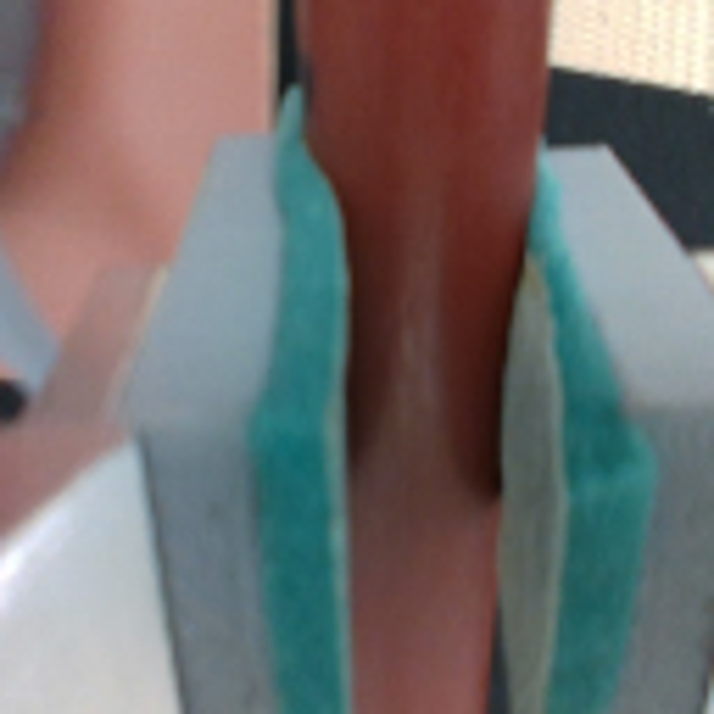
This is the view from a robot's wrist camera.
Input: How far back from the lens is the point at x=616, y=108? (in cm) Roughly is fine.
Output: 22
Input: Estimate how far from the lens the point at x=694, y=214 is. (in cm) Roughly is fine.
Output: 23
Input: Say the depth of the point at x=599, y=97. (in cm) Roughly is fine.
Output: 22
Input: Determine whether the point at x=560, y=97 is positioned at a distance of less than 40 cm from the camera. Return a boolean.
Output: True
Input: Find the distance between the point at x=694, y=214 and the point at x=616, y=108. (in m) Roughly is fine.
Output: 0.04
